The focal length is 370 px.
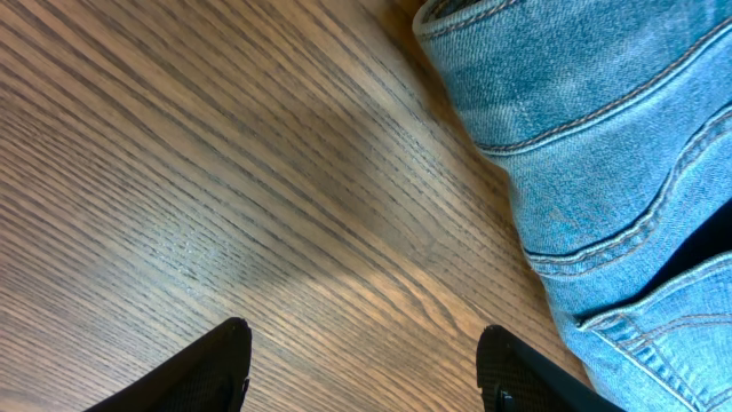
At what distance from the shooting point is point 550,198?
4.16 inches

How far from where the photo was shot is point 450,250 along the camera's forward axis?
0.16 meters

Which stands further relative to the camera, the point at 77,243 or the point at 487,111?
the point at 77,243

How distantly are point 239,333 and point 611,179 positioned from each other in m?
0.10

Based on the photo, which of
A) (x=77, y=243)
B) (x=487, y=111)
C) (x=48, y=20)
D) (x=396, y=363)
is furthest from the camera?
(x=396, y=363)

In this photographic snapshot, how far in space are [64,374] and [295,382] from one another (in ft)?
0.34

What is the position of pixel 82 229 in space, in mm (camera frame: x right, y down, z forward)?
(-111, 9, 144)

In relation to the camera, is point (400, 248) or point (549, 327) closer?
point (400, 248)

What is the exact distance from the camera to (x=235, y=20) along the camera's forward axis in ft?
0.41

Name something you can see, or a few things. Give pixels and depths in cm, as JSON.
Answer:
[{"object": "jeans", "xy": [595, 149], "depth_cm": 9.6}]

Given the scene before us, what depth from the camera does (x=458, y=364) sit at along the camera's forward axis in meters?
0.19

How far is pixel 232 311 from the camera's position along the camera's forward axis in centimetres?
16.4

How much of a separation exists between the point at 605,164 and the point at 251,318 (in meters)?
0.15

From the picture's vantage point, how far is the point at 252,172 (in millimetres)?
142

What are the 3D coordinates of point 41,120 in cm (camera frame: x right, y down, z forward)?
(-11.4, -3.0, 12.9)

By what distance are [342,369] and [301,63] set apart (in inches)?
5.49

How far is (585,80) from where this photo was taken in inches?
3.36

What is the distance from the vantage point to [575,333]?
0.15 metres
